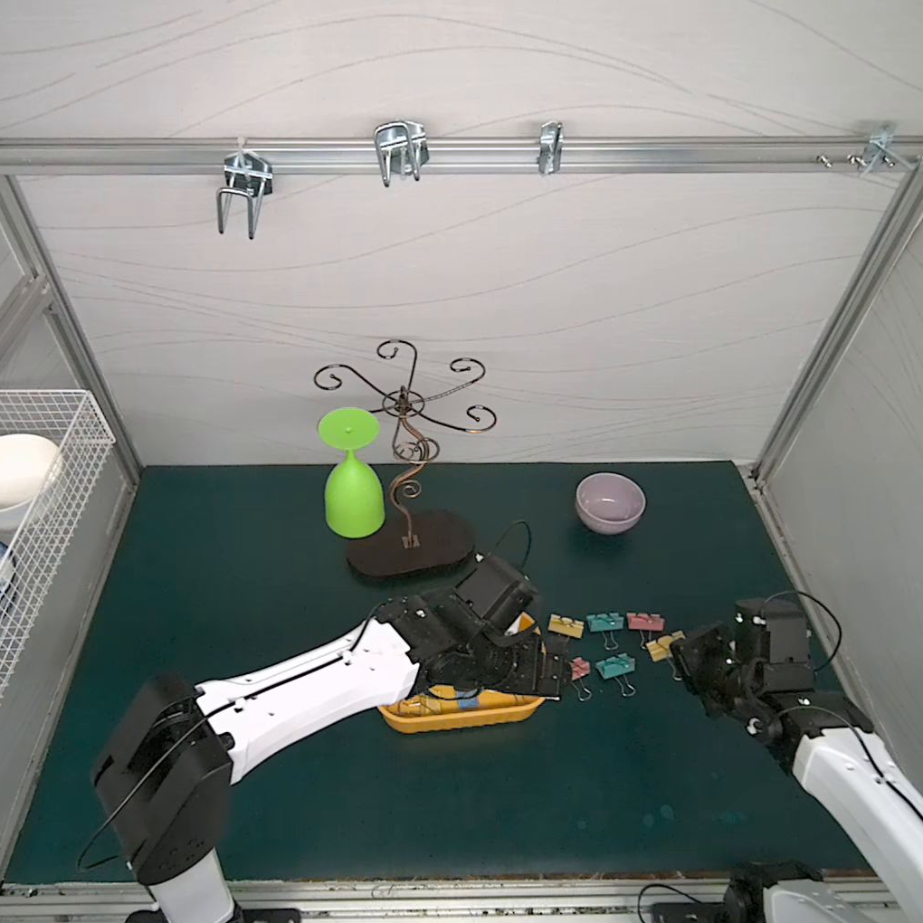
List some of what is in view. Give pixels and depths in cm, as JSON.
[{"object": "green plastic goblet", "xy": [355, 503], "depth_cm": 88.5}, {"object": "bronze wire cup stand", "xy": [412, 541], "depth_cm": 110.9}, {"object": "teal binder clip", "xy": [608, 623], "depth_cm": 99.9}, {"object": "lilac small bowl", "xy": [608, 503], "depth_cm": 116.6}]
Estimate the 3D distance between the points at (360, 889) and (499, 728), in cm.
27.0
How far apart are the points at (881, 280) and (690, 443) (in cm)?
37.8
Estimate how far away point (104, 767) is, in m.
0.481
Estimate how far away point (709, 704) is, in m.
0.779
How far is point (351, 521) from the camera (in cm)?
92.0
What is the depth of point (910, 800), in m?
0.506
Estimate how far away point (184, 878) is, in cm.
48.6
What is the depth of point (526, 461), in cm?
124.4
